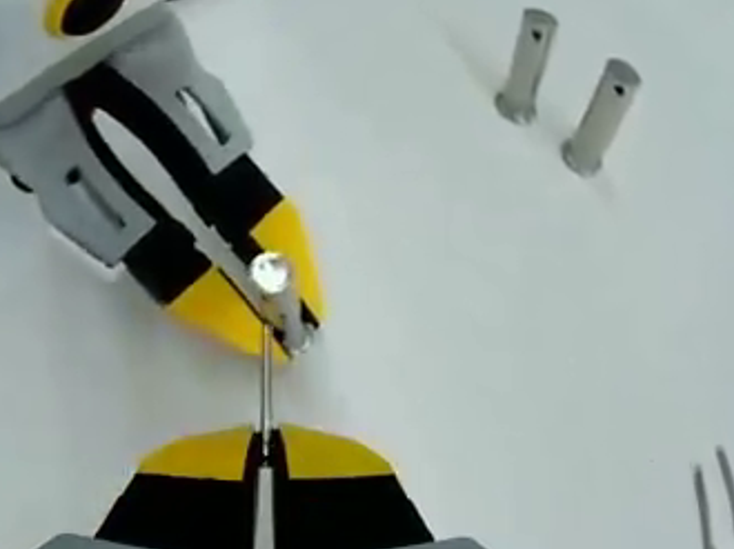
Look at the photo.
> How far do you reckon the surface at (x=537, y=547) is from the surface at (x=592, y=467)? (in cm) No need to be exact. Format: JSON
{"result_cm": 4}
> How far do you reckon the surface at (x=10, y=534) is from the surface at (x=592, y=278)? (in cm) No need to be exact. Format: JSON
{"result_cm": 29}
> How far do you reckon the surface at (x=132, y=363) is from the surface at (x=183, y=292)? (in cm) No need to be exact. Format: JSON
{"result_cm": 7}
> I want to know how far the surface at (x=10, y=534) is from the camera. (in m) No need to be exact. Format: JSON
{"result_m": 0.14}
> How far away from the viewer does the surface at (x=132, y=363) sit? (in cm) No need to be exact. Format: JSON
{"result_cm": 18}
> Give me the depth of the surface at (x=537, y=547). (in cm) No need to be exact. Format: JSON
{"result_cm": 16}
